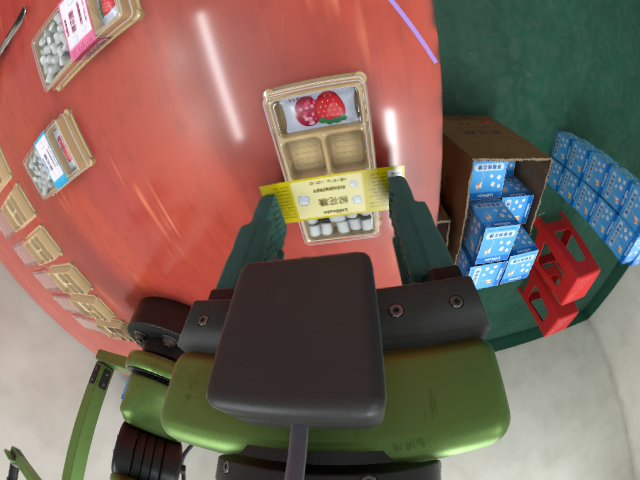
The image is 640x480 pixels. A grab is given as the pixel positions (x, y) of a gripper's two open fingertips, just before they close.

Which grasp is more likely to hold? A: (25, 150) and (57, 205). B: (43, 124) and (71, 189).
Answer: B

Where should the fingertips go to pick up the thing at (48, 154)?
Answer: [[41, 126], [73, 188]]

